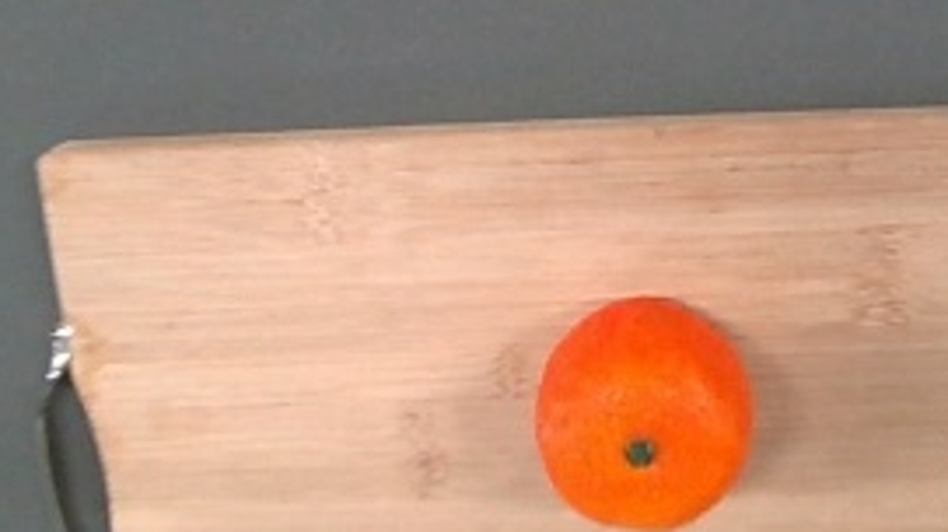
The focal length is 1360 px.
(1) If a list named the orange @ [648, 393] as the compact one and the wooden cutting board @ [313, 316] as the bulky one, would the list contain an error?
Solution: no
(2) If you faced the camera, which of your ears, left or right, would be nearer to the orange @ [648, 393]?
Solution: left
